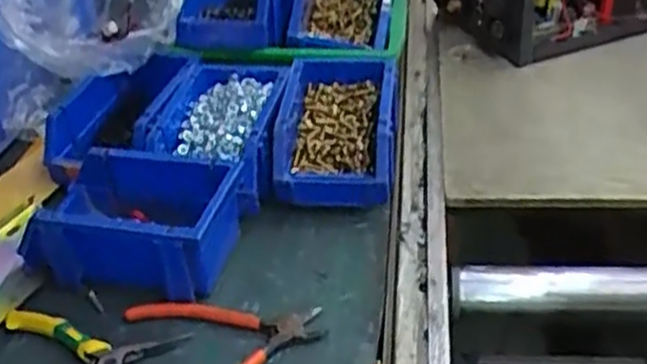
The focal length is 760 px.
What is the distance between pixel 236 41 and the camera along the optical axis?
2.568ft

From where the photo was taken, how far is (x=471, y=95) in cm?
83.5

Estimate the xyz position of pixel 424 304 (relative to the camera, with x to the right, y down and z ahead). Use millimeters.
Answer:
(78, 95, 585)

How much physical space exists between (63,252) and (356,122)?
281 millimetres

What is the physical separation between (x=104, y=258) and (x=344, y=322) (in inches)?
7.27

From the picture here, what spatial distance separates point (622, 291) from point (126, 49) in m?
0.490

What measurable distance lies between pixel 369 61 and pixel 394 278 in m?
0.230

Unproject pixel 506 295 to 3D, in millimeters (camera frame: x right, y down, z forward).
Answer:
(151, 94, 623)

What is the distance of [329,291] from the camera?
0.584 meters

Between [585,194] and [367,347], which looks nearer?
[367,347]

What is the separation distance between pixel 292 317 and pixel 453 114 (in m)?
0.332

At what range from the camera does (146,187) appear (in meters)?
0.628

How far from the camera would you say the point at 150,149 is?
0.644 metres

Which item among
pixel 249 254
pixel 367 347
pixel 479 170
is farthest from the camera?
pixel 479 170

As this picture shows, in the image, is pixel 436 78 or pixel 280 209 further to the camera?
pixel 436 78

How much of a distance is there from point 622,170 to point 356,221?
259 millimetres

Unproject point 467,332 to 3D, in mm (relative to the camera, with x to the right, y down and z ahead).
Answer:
(175, 183, 917)

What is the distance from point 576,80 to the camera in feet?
2.560

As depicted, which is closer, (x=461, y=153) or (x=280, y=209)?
(x=280, y=209)

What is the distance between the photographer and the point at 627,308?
0.622 metres

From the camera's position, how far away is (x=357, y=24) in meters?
0.838

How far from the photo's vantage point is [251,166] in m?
0.640

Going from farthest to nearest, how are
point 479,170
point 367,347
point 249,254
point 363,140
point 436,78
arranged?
point 436,78 > point 479,170 > point 363,140 > point 249,254 > point 367,347
